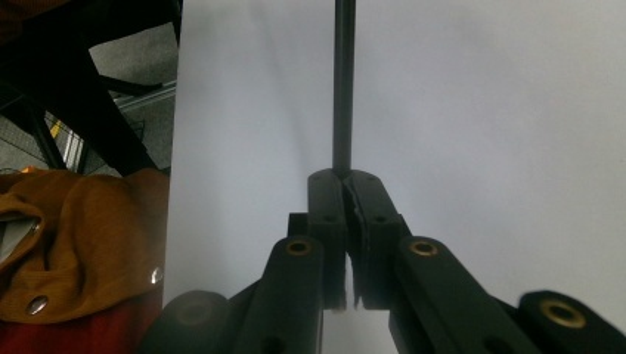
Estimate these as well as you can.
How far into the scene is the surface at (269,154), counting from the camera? roughly 225 mm
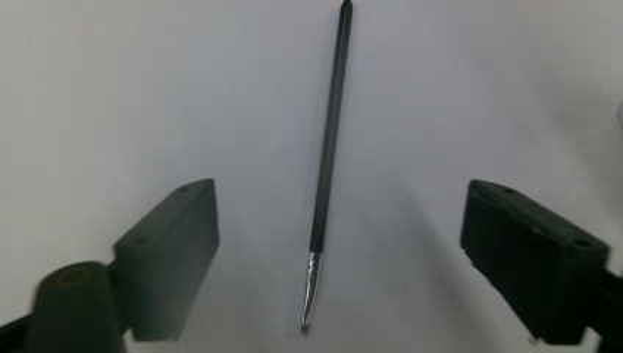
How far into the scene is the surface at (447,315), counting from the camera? roughly 132 mm
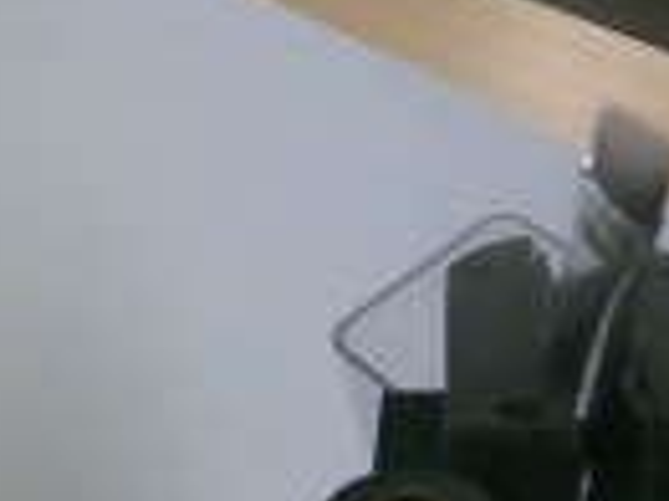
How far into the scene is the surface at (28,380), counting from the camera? roughly 413 mm
